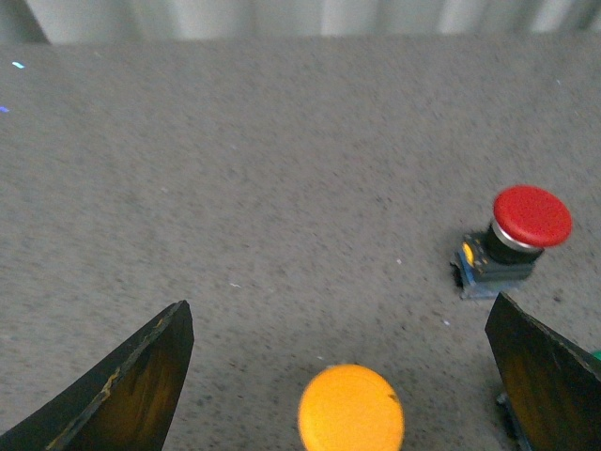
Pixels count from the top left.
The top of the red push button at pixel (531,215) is 0.074 metres above the table.
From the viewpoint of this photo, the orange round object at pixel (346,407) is 0.134 metres away.
